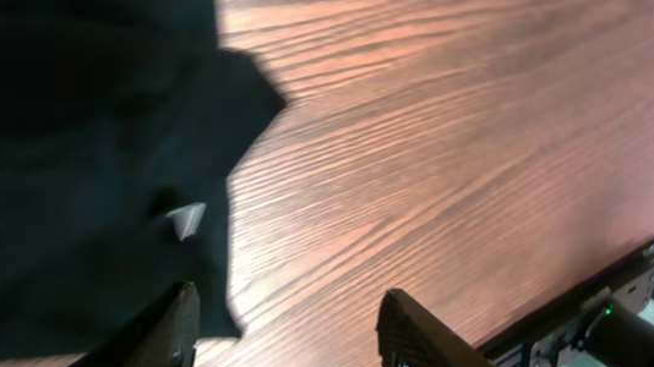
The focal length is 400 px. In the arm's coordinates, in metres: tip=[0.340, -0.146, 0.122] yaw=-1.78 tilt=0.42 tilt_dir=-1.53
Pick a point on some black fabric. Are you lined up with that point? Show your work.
Black fabric: at (85, 118)
Spot straight below the gripper: (188, 144)
Error right in the picture ≈ -0.047 m
Error up in the picture ≈ 0.019 m
Picture right, in the arm's axes = (cos(yaw), sin(yaw)) = (cos(-1.78), sin(-1.78)) = (-0.208, -0.978)
Picture up, in the arm's axes = (-sin(yaw), cos(yaw)) = (0.978, -0.208)
Move = error right * picture right + error up * picture up = -0.047 * (-0.208, -0.978) + 0.019 * (0.978, -0.208) = (0.028, 0.042) m
New position = tip + move = (0.340, -0.146) + (0.028, 0.042) = (0.368, -0.104) m
Distance to move = sqrt(0.028^2 + 0.042^2) = 0.050 m
Lined up (within 0.02 m)? 0.050 >= 0.02, so no
